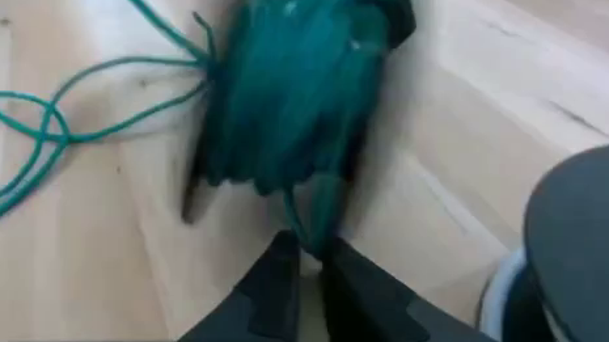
Q1. Gripper needs to go left or right to reach the black flat-flanged plastic spool at column 605, row 237?
A1. Right

Q2. Sideways, where's the tight teal coil at column 294, row 79 compared to the fingertips?
A2. 0.005 m to the left

Q3. How far in the gripper's pointing direction does the tight teal coil at column 294, row 79 lie beyond the fingertips?
A3. 0.007 m

Q4. Based on the wrist camera, what up or down move of the end effector aligns it with the black flat-flanged plastic spool at column 605, row 237?
A4. 0.023 m up

Q5. In the wrist camera image, does the gripper need to move up or down to point straight at the tight teal coil at column 294, row 79?
A5. Up

